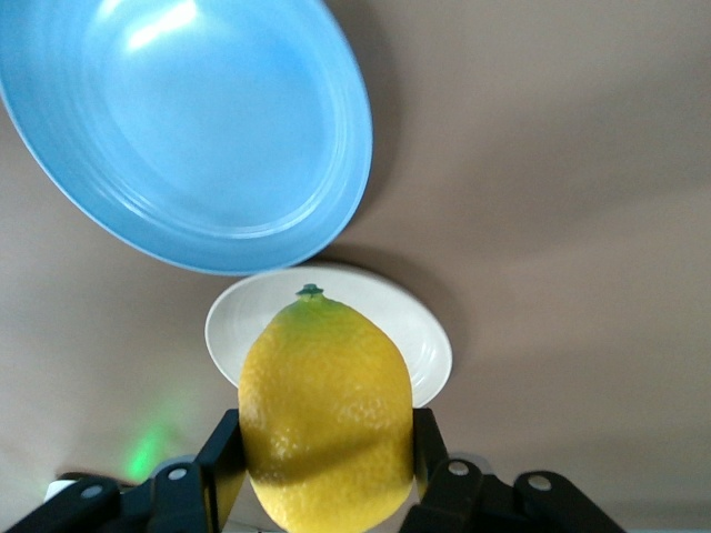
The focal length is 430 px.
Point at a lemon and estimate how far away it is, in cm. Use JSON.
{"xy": [324, 380], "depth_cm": 13.4}
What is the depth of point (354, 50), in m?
0.21
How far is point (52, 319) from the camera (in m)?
0.40
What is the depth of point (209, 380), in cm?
43.0
